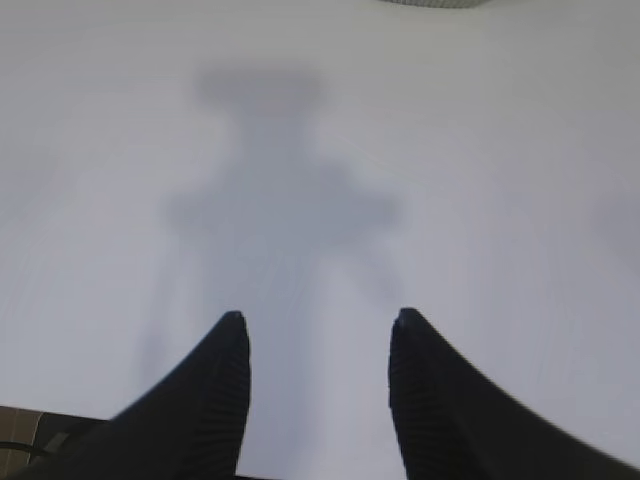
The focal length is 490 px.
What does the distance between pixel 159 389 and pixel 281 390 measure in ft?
0.924

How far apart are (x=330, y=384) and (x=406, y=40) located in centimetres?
26.6

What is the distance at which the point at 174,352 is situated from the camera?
355 mm

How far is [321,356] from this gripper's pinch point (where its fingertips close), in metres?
0.241

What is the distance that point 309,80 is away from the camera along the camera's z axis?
0.383 meters

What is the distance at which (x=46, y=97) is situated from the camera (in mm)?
388

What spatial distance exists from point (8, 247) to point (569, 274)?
413 millimetres

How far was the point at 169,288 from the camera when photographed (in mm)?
362

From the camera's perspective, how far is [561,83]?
37.5 centimetres

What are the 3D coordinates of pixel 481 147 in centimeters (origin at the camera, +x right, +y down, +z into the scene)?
(12.0, -5.5, 37.0)

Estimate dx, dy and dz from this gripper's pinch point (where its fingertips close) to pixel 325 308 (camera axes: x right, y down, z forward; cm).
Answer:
(0.4, 3.8, 23.4)

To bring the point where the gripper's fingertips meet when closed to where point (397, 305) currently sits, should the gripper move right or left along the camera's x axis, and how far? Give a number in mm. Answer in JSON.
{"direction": "right", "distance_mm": 56}

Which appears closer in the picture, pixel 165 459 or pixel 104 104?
pixel 165 459

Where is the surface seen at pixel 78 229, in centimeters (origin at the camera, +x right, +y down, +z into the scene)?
(-18.3, 0.6, 37.2)

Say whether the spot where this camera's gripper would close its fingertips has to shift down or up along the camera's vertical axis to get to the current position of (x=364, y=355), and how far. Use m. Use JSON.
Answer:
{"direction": "down", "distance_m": 0.070}

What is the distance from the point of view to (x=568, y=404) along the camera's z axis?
1.114 ft

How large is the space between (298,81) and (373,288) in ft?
0.556

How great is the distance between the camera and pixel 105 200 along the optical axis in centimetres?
37.4

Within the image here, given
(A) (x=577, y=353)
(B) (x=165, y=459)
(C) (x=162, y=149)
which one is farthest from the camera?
(C) (x=162, y=149)

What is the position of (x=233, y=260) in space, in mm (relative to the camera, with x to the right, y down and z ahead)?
(-66, 29, 363)

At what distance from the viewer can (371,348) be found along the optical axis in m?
0.350

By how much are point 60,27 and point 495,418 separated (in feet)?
1.443

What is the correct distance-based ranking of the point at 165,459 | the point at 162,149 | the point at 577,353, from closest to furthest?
the point at 165,459 < the point at 577,353 < the point at 162,149

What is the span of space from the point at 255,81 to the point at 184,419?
341mm

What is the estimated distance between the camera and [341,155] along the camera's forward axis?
1.222ft

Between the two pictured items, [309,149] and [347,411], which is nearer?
[347,411]
